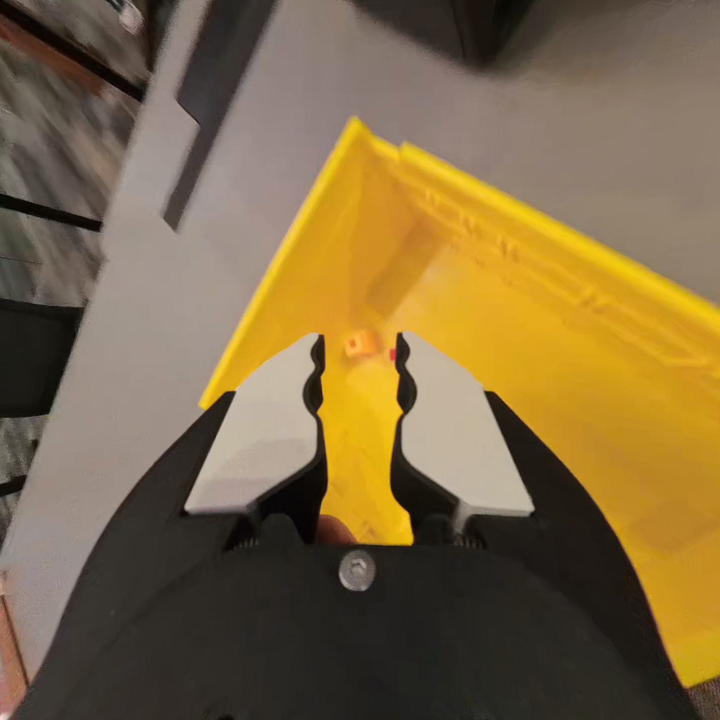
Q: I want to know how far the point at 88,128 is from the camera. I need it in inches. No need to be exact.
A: Approx. 78 in
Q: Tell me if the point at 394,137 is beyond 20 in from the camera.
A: No
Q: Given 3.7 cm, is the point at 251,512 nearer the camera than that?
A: No
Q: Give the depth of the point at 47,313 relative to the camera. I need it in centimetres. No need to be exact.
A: Approx. 76 cm
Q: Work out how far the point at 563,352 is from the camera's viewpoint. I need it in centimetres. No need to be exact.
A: Approx. 20 cm
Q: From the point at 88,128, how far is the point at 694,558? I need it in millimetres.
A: Approx. 3123 mm
